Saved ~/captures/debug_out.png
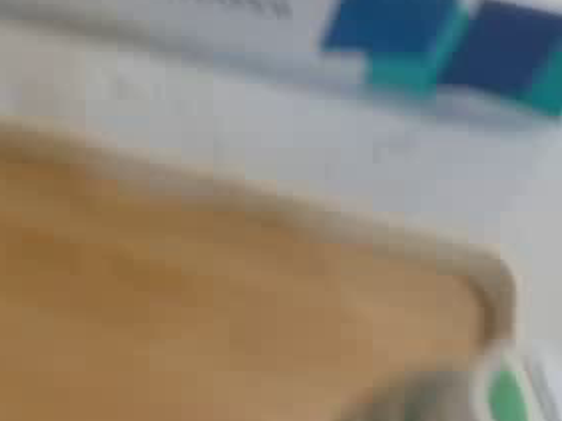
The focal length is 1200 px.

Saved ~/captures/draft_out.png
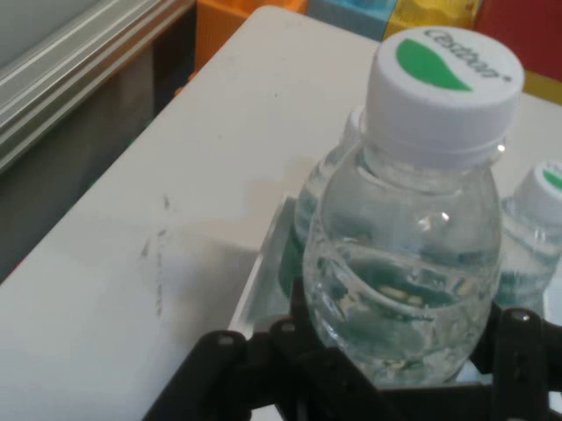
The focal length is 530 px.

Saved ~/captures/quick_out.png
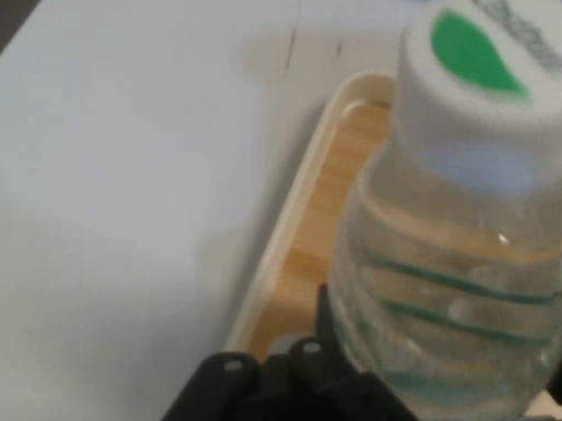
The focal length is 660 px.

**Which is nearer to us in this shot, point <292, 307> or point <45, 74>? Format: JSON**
{"answer": "point <292, 307>"}

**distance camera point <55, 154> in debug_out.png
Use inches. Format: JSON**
{"answer_in": 19.8}

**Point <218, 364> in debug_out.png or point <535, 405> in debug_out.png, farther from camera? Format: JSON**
{"answer": "point <218, 364> in debug_out.png"}

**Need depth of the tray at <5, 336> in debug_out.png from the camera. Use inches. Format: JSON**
{"answer_in": 18.3}

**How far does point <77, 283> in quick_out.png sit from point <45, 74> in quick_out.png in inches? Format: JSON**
{"answer_in": 4.0}

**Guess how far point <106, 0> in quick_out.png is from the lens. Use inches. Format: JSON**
{"answer_in": 12.5}

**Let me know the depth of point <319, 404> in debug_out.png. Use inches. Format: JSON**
{"answer_in": 19.0}

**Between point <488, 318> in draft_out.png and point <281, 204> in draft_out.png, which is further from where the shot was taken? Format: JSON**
{"answer": "point <281, 204> in draft_out.png"}

